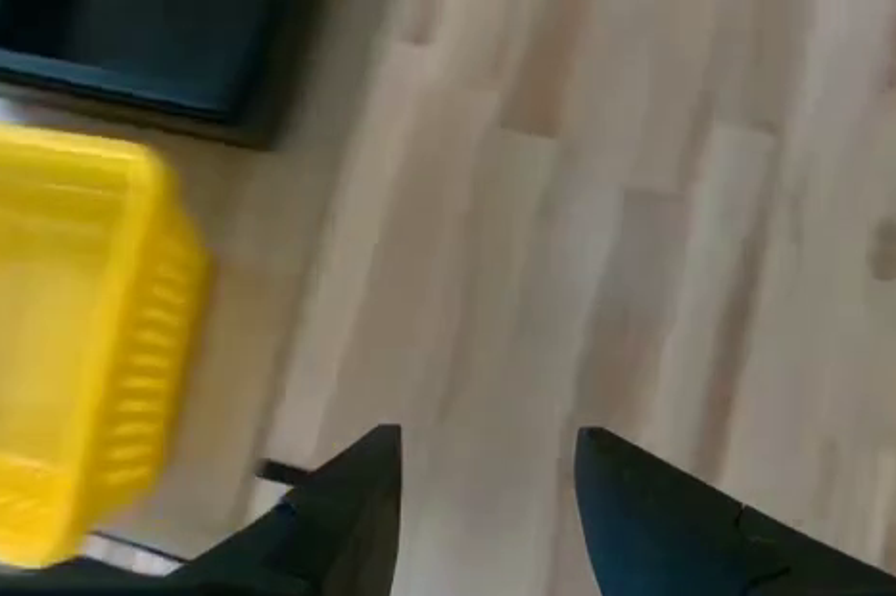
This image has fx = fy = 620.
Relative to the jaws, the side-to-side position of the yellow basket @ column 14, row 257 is 175 mm to the left.
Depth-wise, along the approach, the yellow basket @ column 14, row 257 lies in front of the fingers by 135 mm.
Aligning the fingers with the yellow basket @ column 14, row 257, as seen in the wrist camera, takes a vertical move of 8 mm up.
